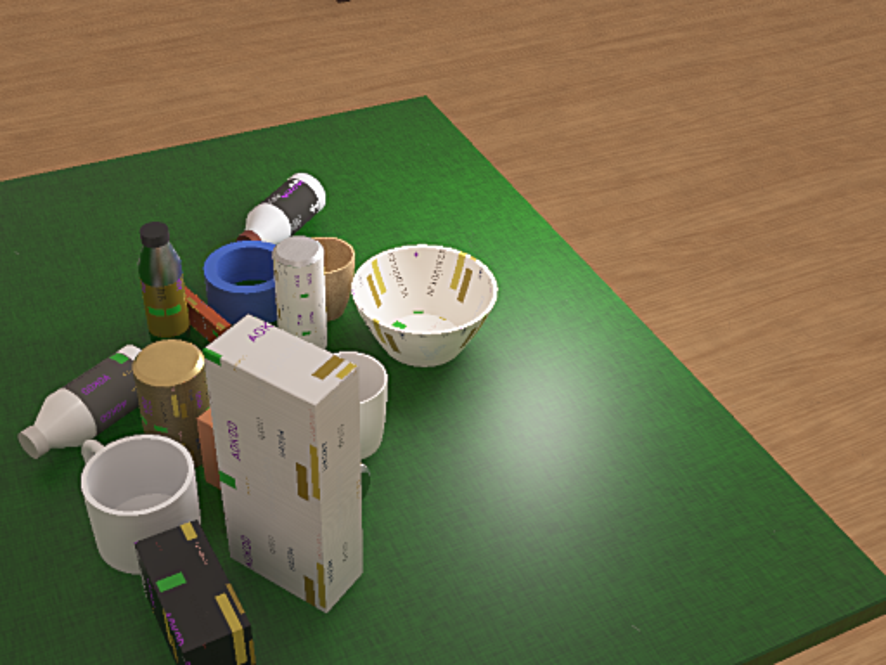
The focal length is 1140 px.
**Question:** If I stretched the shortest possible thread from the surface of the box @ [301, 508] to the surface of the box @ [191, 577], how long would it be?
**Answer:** 1 inch.

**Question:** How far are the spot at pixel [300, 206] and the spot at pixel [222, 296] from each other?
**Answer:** 7 inches.

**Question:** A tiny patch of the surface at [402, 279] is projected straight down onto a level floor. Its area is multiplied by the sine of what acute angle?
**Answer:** 25 deg.

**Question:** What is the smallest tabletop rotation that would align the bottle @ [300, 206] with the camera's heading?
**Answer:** 26 deg.

